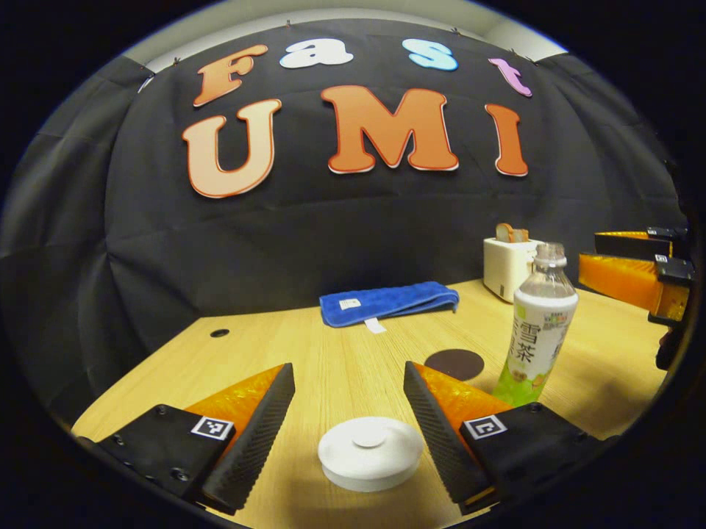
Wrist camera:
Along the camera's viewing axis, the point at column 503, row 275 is 0.513 metres out.
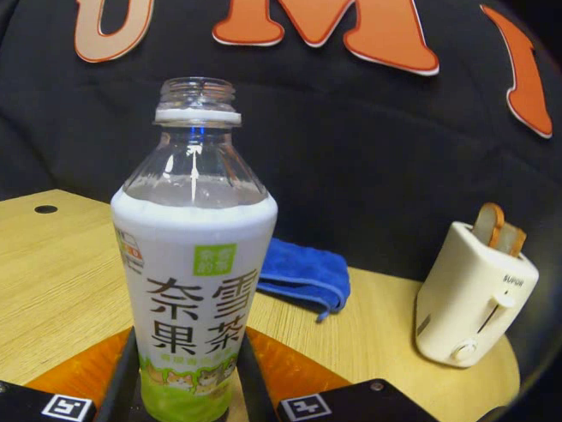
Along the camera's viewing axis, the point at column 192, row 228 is 0.074 metres out.
